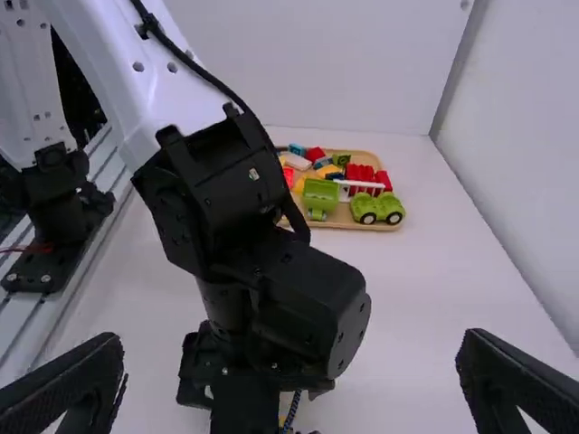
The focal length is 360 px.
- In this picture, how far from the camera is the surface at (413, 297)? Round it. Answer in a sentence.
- It's roughly 21 in from the lens.
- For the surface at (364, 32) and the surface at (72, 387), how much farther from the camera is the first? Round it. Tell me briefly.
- Around 28 in deeper.
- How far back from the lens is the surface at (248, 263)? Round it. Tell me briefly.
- About 8 in.
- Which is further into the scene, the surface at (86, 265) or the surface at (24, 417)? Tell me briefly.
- The surface at (86, 265), I'd say.
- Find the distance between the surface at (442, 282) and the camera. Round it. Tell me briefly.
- Somewhere near 22 in.
